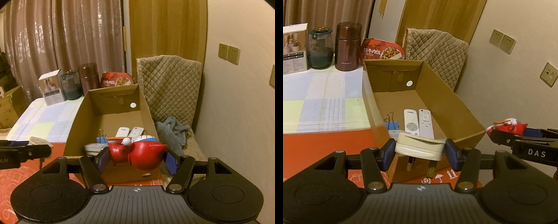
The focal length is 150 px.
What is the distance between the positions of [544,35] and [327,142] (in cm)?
94.6

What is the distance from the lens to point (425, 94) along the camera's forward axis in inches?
21.32

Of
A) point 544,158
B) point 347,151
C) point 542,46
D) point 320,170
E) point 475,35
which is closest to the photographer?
point 320,170

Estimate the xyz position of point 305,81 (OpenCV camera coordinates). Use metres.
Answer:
(-0.436, -0.111, 0.457)

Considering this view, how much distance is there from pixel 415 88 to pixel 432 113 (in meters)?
0.139

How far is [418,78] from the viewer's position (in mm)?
565

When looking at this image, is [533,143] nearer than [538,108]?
Yes

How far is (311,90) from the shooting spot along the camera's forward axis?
1.430 ft

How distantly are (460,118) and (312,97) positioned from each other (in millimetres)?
471

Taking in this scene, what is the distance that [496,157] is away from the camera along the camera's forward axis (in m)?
0.088

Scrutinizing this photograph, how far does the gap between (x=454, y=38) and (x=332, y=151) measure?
2.622 feet

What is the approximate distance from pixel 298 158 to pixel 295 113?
0.160 m

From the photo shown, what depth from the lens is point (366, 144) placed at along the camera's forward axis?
1.213ft

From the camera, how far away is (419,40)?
0.698 meters

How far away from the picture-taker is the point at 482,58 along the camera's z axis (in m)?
0.858

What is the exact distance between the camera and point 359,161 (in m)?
0.093

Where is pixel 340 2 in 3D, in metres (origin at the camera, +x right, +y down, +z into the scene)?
(-0.722, -0.960, 0.969)

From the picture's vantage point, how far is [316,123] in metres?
0.355

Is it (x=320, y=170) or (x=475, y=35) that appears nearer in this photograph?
(x=320, y=170)

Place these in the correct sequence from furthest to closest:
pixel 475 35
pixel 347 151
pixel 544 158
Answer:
pixel 475 35 → pixel 347 151 → pixel 544 158

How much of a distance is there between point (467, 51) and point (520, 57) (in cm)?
34.0

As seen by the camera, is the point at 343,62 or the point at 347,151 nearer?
the point at 347,151

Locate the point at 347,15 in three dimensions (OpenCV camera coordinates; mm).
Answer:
(-674, -874, 1080)
